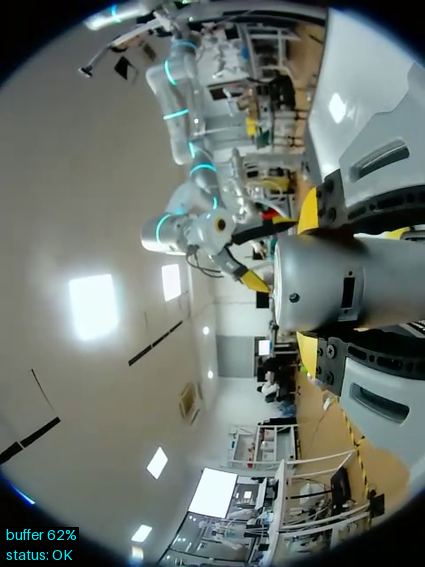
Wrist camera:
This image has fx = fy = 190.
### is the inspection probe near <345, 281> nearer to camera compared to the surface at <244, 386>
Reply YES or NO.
YES

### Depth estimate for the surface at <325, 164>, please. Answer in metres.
0.43 meters

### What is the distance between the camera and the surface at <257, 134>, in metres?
3.79 meters

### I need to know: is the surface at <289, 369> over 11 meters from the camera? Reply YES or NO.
NO

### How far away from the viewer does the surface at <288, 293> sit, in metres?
0.08 meters

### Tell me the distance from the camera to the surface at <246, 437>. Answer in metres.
3.47 meters

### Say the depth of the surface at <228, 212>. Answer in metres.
0.35 meters

